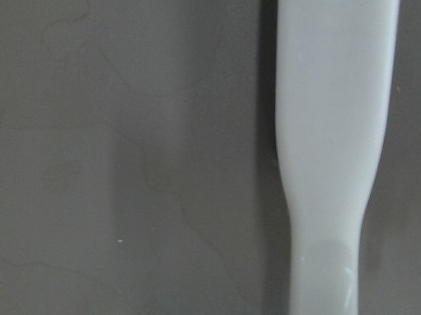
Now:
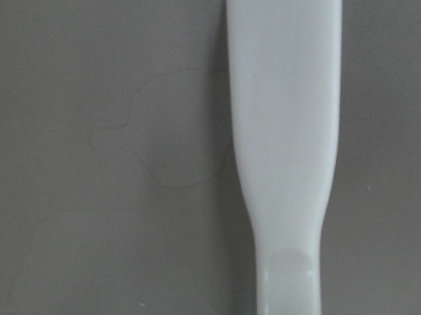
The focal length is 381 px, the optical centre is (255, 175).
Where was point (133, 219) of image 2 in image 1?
[103, 136]
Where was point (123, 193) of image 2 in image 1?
[88, 104]
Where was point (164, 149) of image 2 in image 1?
[135, 44]
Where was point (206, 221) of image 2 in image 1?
[194, 137]
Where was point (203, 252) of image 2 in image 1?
[192, 176]
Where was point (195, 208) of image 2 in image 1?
[180, 120]
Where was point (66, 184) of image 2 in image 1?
[16, 95]
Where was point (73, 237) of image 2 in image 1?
[32, 162]
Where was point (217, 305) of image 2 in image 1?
[212, 240]
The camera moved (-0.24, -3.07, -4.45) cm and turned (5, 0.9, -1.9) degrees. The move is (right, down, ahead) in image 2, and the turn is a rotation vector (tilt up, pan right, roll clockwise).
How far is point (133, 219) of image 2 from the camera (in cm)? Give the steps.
Match in image 1: (103, 136)
Lens distortion: small
With the camera's turn undone = (103, 136) rotated by (-5, -0.9, 1.9) degrees = (98, 164)
Disparity in y = 164 − 219 = -55 px
Pixels from centre = 164 − 175 = -11 px
Depth = (focal length × move down − pixels from centre × move ahead) ÷ disparity = (381 × (-3.07) − (-11) × (-4.45)) ÷ (-55) = (-1169.67 − 48.95) ÷ (-55) = -1218.62 ÷ (-55) = 22.2 cm
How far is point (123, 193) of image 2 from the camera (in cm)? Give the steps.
Match in image 1: (88, 104)
Lens distortion: small
With the camera's turn undone = (88, 104) rotated by (-5, -0.9, 1.9) degrees = (85, 132)
Disparity in y = 132 − 193 = -61 px
Pixels from centre = 132 − 175 = -43 px
Depth = (focal length × move down − pixels from centre × move ahead) ÷ disparity = (381 × (-3.07) − (-43) × (-4.45)) ÷ (-61) = (-1169.67 − 191.35) ÷ (-61) = -1361.02 ÷ (-61) = 22.3 cm
